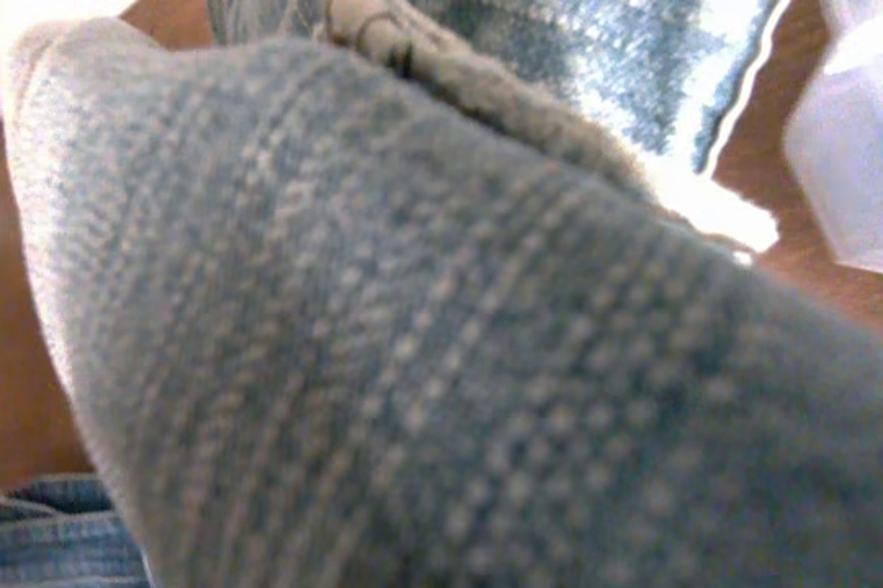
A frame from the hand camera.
Prompt: If you had to nudge the denim near [44, 539] into the gripper's reach, which direction, left or right, in the camera frame would you nudge it?
Response: right

Prompt: If you counted objects on each side of the photo's vertical midline, which side's count, left or right, would leave out the denim near [44, 539]?
Response: right

